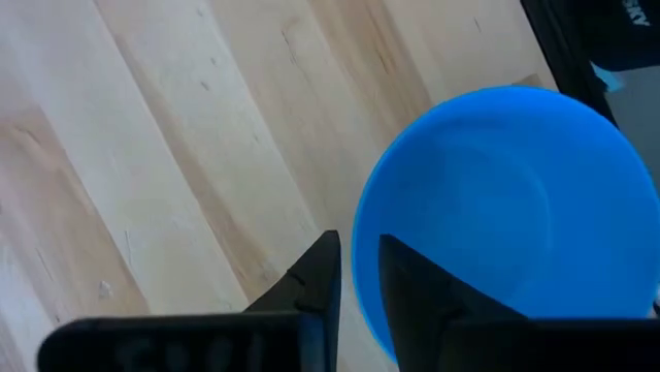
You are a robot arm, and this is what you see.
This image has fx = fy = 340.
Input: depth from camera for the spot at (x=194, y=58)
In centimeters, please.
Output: approx. 16.1 cm
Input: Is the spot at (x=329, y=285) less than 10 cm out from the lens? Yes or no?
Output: yes
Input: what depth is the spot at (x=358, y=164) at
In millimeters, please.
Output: approx. 168 mm
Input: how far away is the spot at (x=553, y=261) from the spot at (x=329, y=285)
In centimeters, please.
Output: approx. 14.2 cm
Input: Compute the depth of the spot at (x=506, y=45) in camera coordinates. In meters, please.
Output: approx. 0.173 m
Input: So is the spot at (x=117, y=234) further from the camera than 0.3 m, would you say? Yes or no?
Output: no
